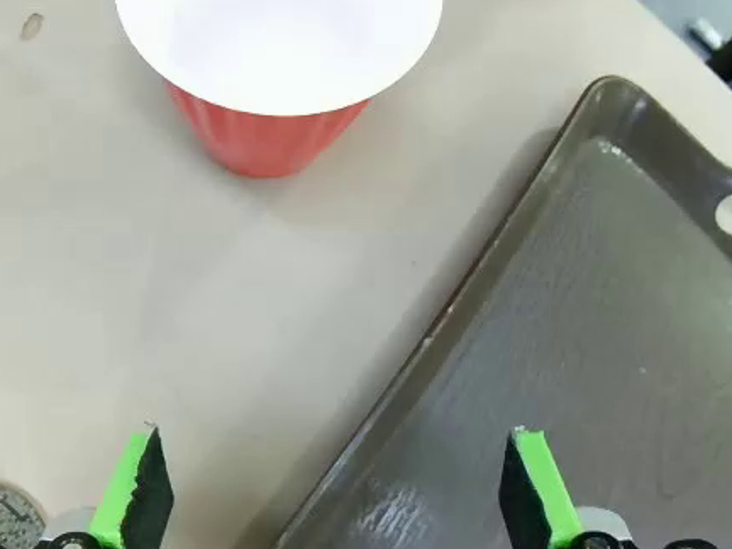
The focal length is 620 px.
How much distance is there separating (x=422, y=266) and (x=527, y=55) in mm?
128

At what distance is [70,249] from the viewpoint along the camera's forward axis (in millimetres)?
239

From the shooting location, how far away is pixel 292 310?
25.4 centimetres

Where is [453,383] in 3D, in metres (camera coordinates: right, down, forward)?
(0.037, 0.046, 0.258)

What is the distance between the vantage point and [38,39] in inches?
9.87

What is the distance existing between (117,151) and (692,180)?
28.2 centimetres

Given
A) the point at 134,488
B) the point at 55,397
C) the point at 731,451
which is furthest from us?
the point at 731,451

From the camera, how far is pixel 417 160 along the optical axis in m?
0.276

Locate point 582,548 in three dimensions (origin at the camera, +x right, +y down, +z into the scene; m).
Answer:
(0.036, 0.045, 0.091)

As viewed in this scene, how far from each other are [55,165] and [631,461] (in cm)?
29.9

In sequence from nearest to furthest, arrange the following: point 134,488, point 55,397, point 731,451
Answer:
point 134,488, point 55,397, point 731,451

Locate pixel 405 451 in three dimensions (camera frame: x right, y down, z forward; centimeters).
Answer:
(1.7, 7.4, 25.0)

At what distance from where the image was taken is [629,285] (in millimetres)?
282

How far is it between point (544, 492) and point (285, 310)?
161 millimetres

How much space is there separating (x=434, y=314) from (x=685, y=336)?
5.33 inches

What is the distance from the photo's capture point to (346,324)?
25.7cm

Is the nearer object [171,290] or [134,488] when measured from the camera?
[134,488]

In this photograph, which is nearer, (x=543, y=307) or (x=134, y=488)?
(x=134, y=488)

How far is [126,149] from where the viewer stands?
25.1 cm

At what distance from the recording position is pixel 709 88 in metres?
0.321

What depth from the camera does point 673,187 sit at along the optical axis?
0.295 m

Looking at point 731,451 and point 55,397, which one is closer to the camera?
point 55,397

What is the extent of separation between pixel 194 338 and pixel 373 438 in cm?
8.3
